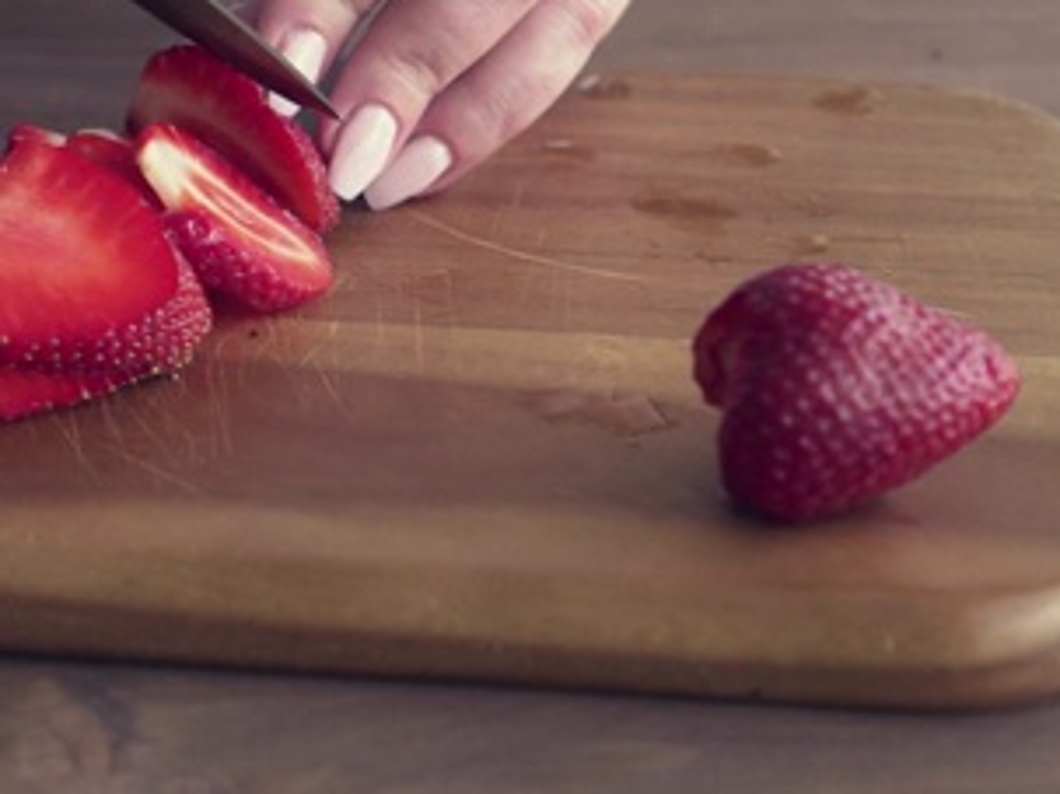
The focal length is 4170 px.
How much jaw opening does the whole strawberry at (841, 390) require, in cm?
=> Around 3.5 centimeters, I'd say.
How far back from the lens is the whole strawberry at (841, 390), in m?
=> About 0.597 meters.
